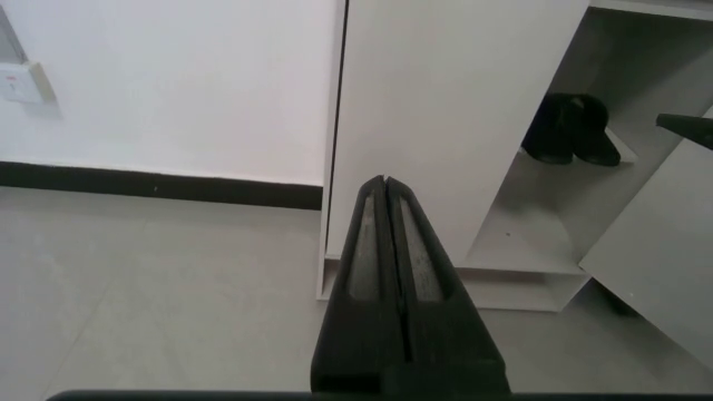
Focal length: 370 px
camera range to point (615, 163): 553 mm
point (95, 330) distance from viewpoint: 633 mm
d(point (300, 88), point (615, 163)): 555 mm
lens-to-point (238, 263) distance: 757 mm
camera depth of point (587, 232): 688 mm
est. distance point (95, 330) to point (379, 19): 687 mm
